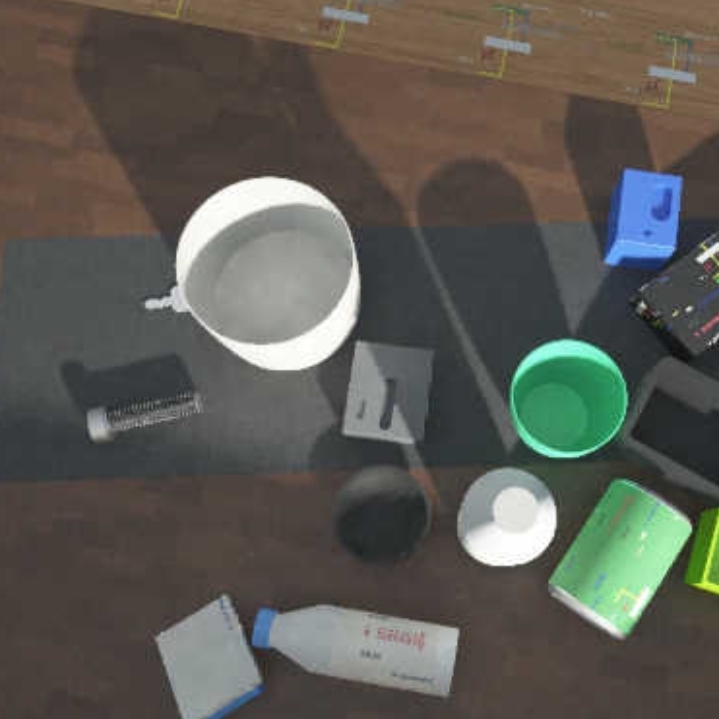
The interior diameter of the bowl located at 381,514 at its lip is 3.0 in.
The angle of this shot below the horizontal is 76°.
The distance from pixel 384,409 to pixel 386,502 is 3.2 in.
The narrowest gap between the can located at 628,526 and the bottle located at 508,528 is 1.0 in.
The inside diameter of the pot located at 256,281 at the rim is 5.6 in.
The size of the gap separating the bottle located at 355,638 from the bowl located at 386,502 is 1.5 in.
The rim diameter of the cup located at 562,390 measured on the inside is 3.5 in.
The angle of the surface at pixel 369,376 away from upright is 90°.
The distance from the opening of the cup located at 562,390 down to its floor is 3.6 in.
